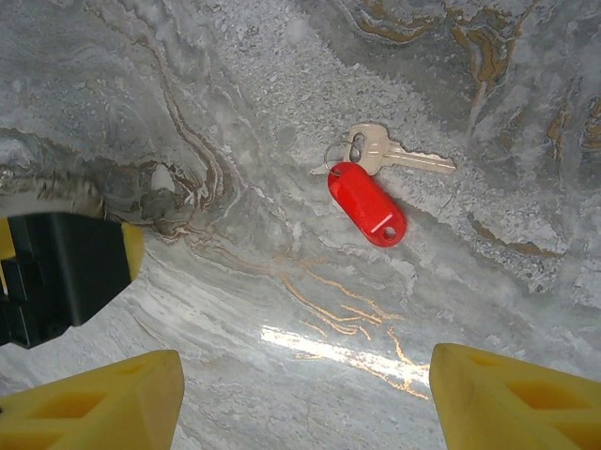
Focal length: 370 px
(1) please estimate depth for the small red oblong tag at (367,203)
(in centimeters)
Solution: I'd say 17.9cm.
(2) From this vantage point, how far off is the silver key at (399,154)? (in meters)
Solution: Close to 0.175m.
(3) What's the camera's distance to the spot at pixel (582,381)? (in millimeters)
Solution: Estimated at 70mm.
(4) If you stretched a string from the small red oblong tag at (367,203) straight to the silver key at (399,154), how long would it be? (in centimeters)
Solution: Best guess: 2.8cm.
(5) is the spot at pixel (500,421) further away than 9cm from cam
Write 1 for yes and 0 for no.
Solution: 0
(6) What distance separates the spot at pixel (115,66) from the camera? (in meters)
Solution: The spot at pixel (115,66) sits about 0.251m away.
